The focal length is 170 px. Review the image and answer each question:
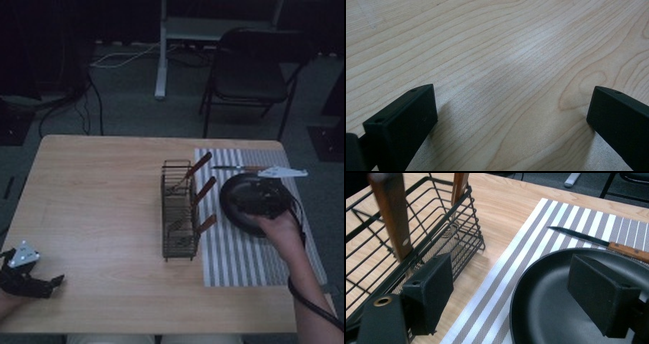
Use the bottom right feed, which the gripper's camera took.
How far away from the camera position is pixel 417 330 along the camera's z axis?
70 millimetres

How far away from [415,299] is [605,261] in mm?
265

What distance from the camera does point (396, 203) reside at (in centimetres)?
9.6

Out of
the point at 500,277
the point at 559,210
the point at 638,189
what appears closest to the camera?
the point at 500,277

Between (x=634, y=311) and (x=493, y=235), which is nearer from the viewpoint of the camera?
(x=634, y=311)

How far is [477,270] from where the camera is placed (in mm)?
282

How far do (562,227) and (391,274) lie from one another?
28.8cm

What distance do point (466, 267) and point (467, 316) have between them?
3.31 inches

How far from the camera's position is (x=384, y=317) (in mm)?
52

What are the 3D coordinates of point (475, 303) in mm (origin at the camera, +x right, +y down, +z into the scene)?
(-33, 67, 248)

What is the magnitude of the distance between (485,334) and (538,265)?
121 mm

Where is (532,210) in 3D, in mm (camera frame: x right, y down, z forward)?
(75, -103, 356)

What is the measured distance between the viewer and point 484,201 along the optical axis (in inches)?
15.39

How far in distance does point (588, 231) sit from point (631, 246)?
0.070m

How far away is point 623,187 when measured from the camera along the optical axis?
126.1 cm

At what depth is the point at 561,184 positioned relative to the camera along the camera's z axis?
1.402 meters

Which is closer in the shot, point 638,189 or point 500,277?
point 500,277

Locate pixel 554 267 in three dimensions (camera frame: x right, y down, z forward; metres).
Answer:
(0.086, 0.013, 0.254)

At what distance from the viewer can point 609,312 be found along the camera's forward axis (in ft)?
0.229

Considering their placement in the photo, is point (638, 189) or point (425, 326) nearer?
point (425, 326)

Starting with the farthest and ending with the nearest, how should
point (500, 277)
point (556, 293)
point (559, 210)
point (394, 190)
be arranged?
1. point (559, 210)
2. point (500, 277)
3. point (556, 293)
4. point (394, 190)

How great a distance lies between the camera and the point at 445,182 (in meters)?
0.215

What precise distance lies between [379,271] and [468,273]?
0.170 meters
